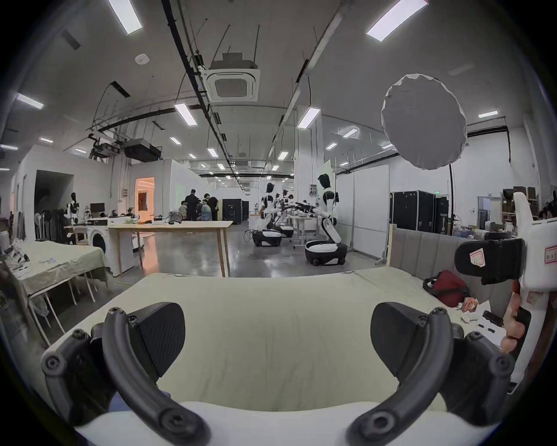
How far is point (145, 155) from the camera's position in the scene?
15.712 ft

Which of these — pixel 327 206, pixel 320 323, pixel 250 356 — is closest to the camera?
pixel 250 356

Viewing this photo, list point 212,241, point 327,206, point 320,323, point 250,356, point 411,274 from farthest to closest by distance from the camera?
point 212,241 → point 327,206 → point 411,274 → point 320,323 → point 250,356

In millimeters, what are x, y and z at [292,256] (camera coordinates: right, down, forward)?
(279, 654, 3203)

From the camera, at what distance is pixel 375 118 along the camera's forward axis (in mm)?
5445

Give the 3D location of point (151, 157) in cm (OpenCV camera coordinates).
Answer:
(-522.2, -272.3, 507.8)

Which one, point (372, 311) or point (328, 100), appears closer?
point (372, 311)

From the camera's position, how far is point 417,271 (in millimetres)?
885

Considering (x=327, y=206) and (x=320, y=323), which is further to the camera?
(x=327, y=206)

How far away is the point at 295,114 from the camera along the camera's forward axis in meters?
5.857

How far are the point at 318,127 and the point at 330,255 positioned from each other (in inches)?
216.17

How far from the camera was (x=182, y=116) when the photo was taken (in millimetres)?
3185

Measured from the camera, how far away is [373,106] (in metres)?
4.611

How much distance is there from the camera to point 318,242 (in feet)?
9.344

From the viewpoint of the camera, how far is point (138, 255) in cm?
261.2

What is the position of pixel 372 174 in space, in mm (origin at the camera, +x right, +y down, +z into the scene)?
(1815, -954, 2769)

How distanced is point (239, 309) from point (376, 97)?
6.955 meters

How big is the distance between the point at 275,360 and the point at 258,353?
0.067 meters

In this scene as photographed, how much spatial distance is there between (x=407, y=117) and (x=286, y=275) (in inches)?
93.86

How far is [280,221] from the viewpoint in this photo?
527.9 centimetres

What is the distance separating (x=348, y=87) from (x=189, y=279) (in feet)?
20.822

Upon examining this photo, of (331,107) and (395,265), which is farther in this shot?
(331,107)

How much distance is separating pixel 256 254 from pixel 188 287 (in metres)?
2.518
